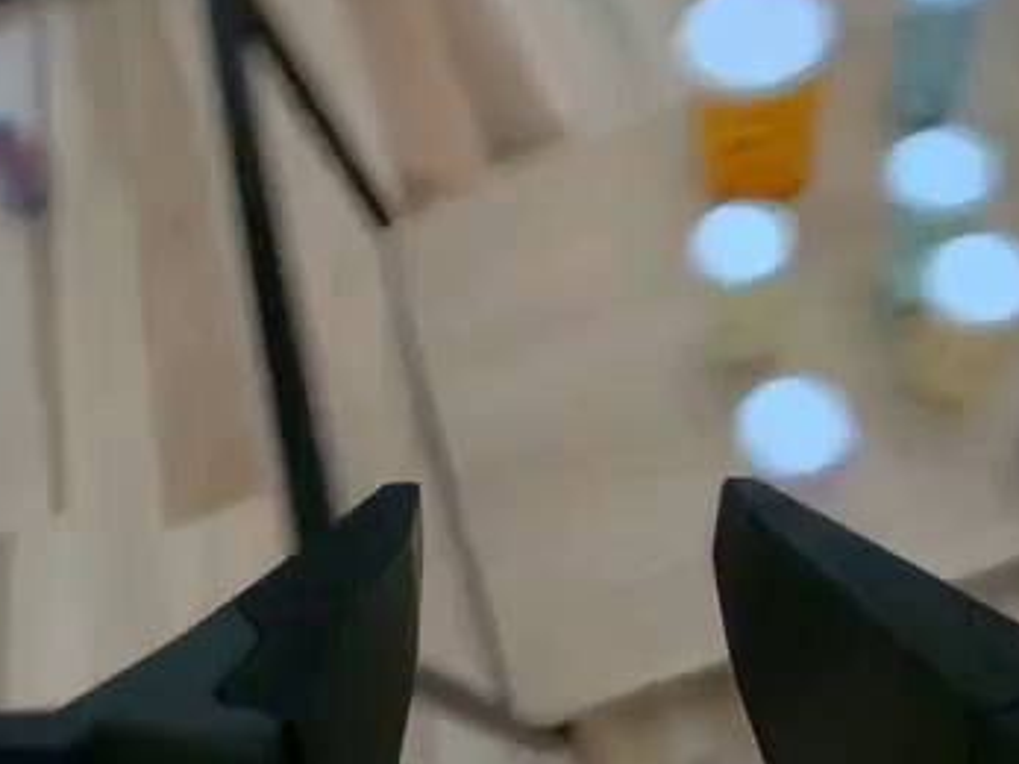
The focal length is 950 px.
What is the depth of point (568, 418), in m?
0.320
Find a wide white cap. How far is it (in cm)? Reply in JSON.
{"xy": [753, 42], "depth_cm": 28.6}
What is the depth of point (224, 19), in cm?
24.8
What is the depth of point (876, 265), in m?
0.315
